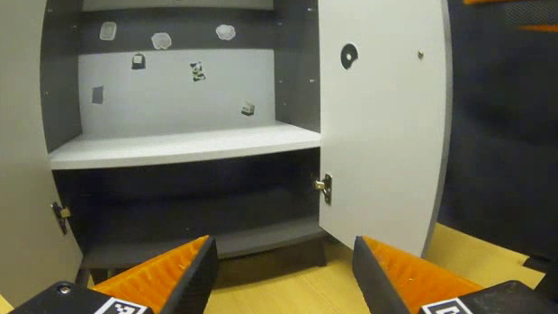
Pixel (151,255) lies at roughly 44 cm from the camera.
From the cabinet at pixel (189,58) to pixel (271,257) it is 57 cm.
Weighing pixel (281,142) against the cabinet at pixel (189,58) for camera distance, the nearer is pixel (281,142).
The camera is separated from pixel (99,16) by 50 cm.
